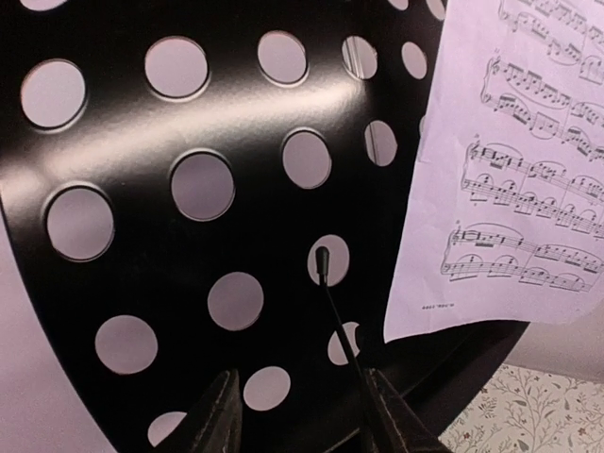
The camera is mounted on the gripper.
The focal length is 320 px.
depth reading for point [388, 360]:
6 inches
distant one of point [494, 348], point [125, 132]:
point [494, 348]
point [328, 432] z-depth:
6 inches
